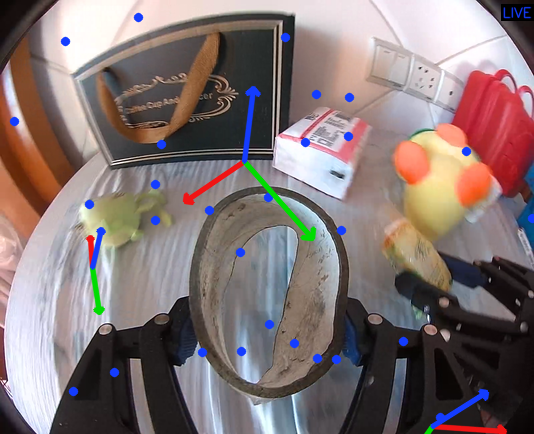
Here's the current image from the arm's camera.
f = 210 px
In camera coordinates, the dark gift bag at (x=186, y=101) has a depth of 16.0 cm.
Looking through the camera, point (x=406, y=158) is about 15.2 cm away.
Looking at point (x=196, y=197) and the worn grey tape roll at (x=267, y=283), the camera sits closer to the worn grey tape roll at (x=267, y=283).
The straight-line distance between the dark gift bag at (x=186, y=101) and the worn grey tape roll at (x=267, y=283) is 18.2 cm.
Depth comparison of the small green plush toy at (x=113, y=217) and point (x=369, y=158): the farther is point (x=369, y=158).
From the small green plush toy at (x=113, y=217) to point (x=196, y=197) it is 9.1 cm.
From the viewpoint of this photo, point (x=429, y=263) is 11.5 cm away.
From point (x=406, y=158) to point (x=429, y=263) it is 9.8 cm.
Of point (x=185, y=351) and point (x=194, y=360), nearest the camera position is point (x=185, y=351).
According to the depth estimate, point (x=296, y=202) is 10.5 cm from the camera.
